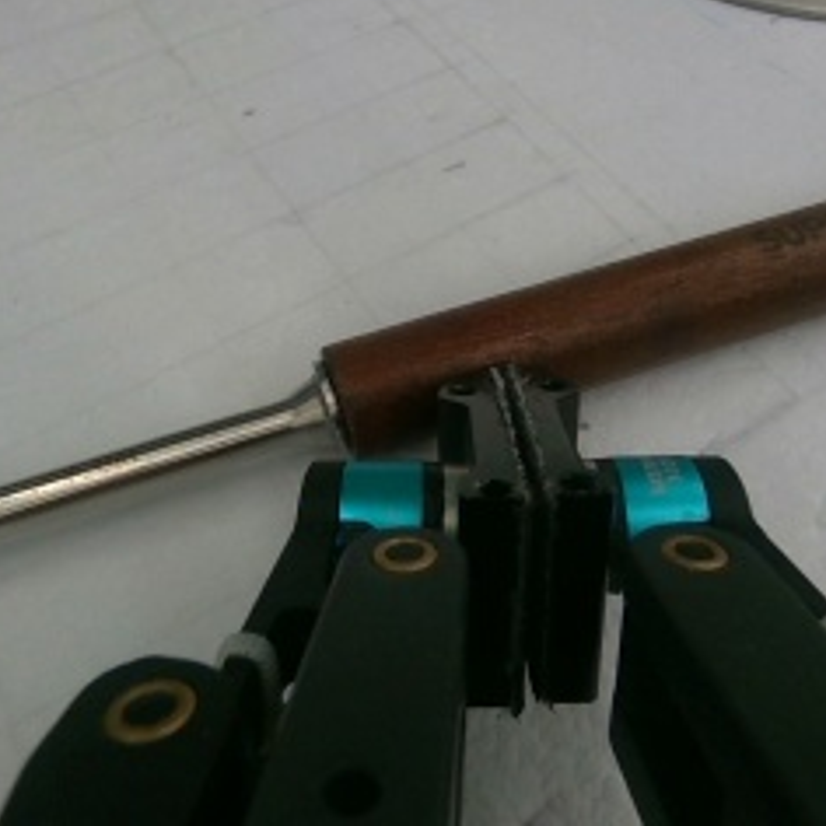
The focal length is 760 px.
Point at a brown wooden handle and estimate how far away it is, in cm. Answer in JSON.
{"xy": [663, 306], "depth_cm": 11.2}
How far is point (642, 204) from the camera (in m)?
0.139
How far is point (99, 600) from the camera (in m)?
0.102
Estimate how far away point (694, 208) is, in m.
0.138
